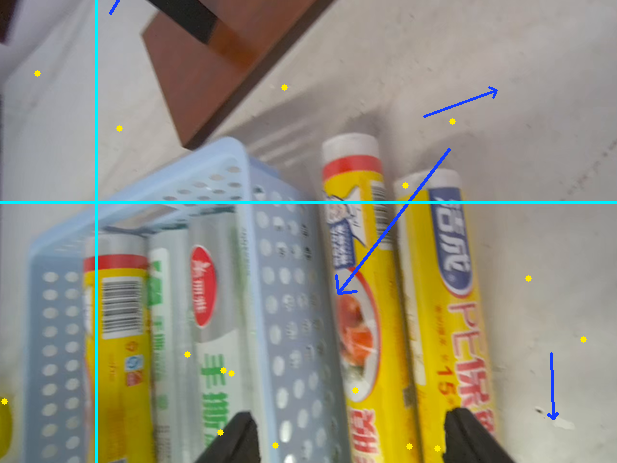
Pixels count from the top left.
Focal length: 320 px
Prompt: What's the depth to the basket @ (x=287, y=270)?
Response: 20.1 centimeters

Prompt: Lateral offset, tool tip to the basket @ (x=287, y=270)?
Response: left: 3.9 centimeters

